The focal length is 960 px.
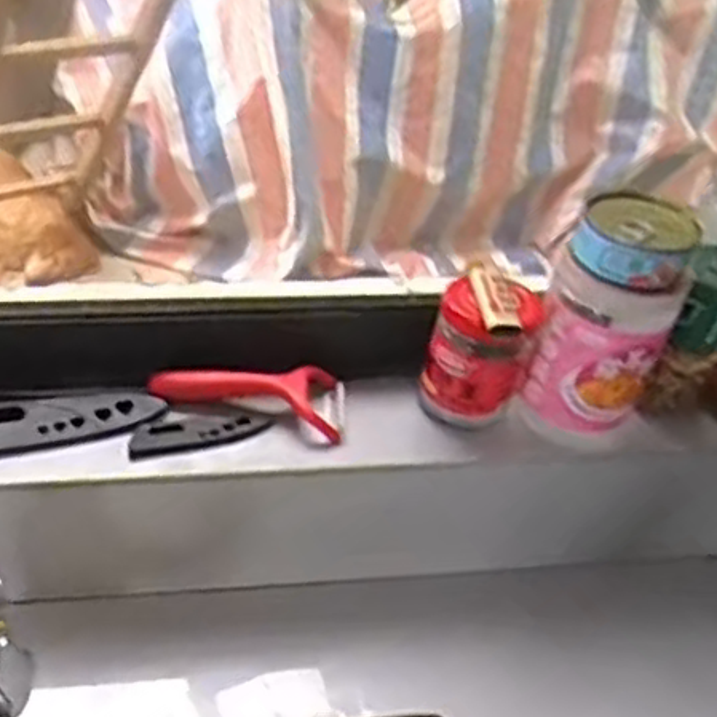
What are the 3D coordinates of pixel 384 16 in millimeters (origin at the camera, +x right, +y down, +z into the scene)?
(53, -913, 2745)

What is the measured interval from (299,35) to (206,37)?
9.74 inches

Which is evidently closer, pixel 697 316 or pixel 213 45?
pixel 697 316

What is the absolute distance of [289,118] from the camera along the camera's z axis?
109.07 inches

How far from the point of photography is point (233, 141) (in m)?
2.772

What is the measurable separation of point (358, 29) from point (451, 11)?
10.40 inches

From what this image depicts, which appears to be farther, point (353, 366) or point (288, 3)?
point (288, 3)

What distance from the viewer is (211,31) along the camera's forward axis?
2587 mm

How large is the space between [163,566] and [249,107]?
7.102 ft

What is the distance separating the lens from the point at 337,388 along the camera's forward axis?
71.4 centimetres

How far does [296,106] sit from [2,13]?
3.294ft

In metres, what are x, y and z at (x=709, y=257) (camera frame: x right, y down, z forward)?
(0.236, -0.066, 0.718)

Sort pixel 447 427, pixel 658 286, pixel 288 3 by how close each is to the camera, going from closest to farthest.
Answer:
pixel 658 286
pixel 447 427
pixel 288 3

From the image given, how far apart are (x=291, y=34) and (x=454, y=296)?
2122mm

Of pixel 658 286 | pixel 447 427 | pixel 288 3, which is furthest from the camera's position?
pixel 288 3

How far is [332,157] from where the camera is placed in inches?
113.61

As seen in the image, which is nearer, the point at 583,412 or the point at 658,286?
the point at 658,286

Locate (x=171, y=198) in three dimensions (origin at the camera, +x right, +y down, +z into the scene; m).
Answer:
(-0.564, -0.477, 2.886)

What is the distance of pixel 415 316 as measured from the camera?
0.735 meters

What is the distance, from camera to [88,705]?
0.971 meters

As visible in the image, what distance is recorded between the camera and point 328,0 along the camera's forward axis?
2655 millimetres

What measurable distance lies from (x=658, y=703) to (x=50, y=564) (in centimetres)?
46.8

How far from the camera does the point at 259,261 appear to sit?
9.704ft
